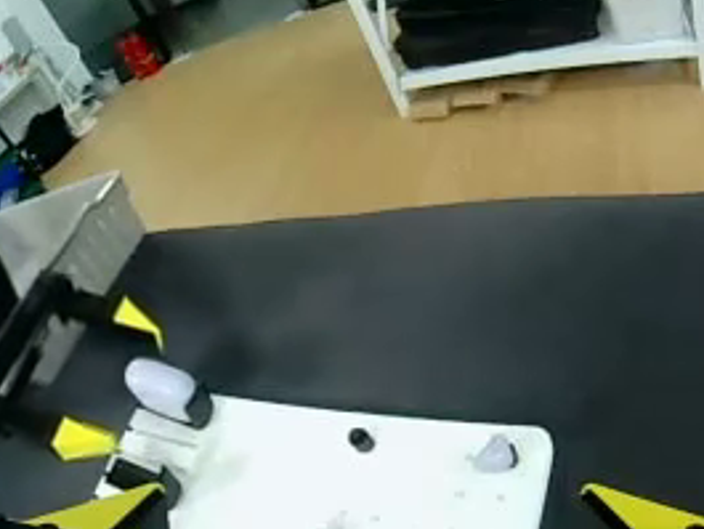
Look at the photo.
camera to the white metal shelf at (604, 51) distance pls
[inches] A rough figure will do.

About 65 inches

